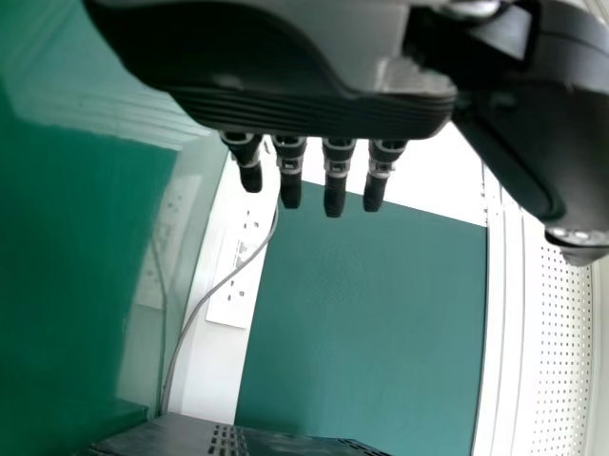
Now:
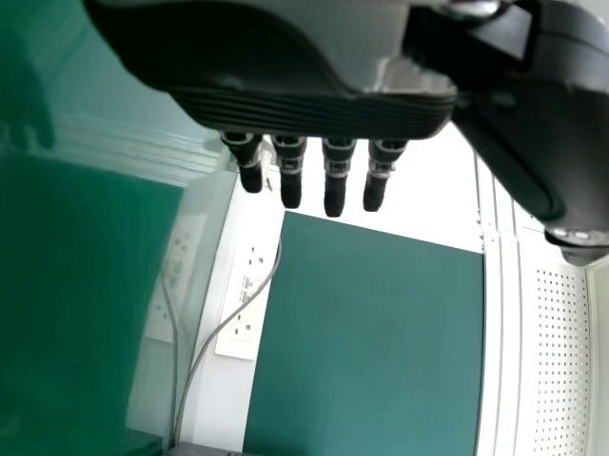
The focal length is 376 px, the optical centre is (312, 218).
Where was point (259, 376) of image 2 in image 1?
[252, 347]
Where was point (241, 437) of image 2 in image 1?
[232, 409]
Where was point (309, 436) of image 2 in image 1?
[301, 411]
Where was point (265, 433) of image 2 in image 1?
[259, 407]
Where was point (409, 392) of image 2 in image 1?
[406, 370]
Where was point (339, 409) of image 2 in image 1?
[333, 384]
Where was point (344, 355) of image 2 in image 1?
[341, 328]
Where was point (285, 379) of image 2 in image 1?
[279, 351]
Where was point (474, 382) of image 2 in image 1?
[472, 362]
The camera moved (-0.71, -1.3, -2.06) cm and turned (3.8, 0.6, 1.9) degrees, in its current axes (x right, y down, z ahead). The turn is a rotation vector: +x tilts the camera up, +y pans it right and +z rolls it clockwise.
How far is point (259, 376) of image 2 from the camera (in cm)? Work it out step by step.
In image 1: (252, 347)
Lens distortion: too large to triangulate
Depth ≈ 54.4 cm
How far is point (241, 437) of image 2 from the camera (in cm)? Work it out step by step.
In image 1: (232, 409)
Lens distortion: too large to triangulate
Depth ≈ 50.4 cm
